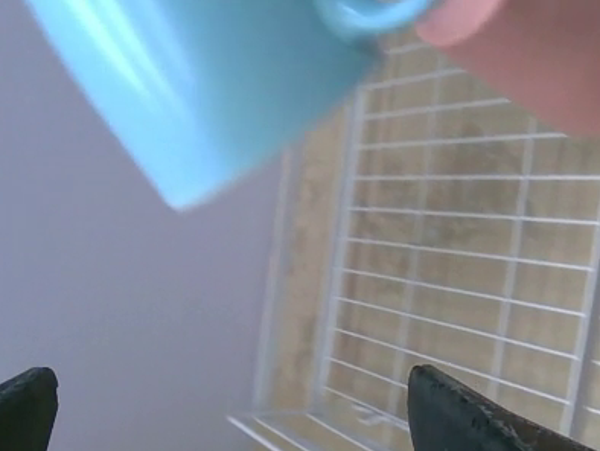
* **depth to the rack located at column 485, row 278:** 459 millimetres
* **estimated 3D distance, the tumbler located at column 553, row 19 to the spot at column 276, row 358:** 467 millimetres
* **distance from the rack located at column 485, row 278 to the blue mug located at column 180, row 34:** 360 millimetres
